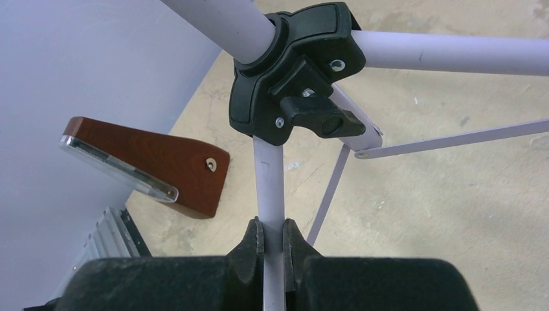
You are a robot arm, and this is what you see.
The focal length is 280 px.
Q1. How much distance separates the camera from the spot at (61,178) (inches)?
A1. 20.3

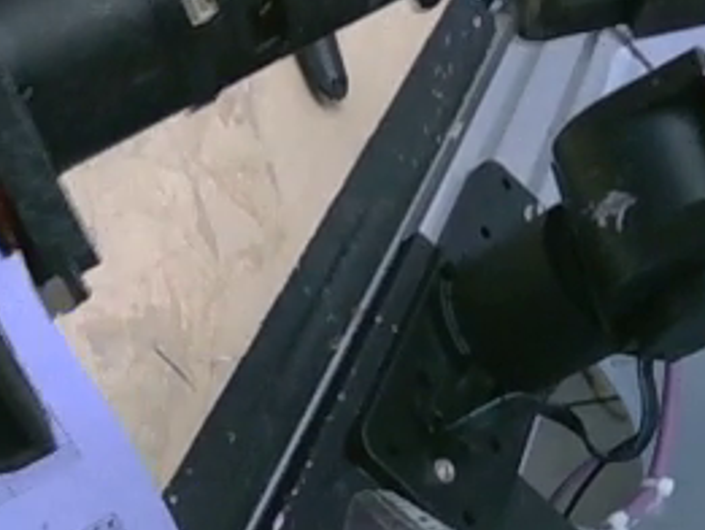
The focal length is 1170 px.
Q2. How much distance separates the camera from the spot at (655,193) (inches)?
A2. 16.6

